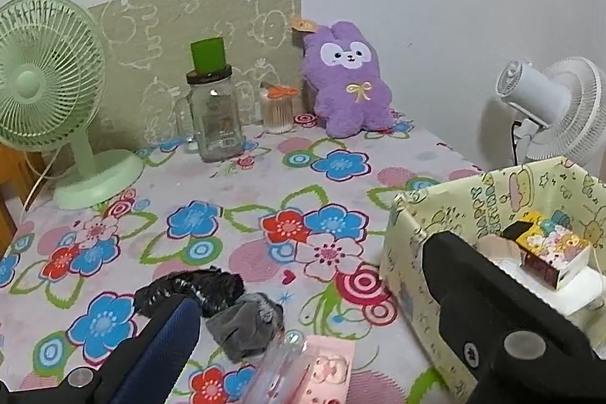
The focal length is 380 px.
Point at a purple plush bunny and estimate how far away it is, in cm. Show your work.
Position in the image: (341, 69)
Opposite edges: (316, 90), (378, 69)
Apparent size = sqrt((378 - 316)^2 + (90 - 69)^2) = 65 px
True size ≈ 11.3 cm
Distance from the camera = focal length * true size / apparent size = 380 * 11.3 / 65 = 66.1 cm
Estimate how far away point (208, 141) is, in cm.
54.5
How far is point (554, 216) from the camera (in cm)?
34.7
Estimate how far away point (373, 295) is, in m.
0.329
